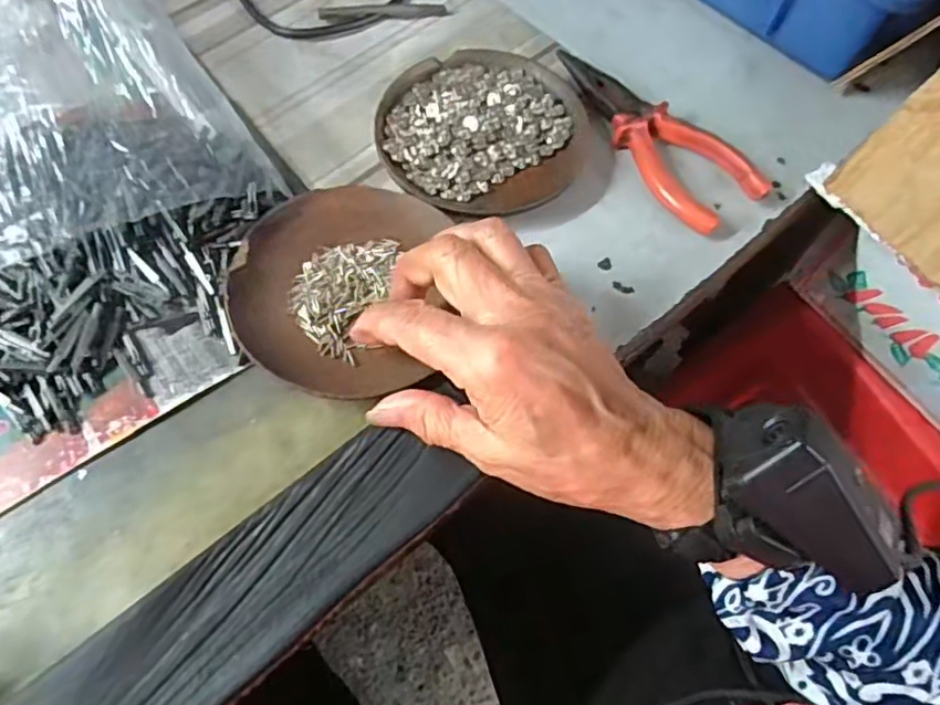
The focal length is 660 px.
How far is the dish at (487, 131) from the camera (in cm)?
36.8
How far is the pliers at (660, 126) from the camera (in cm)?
37.5
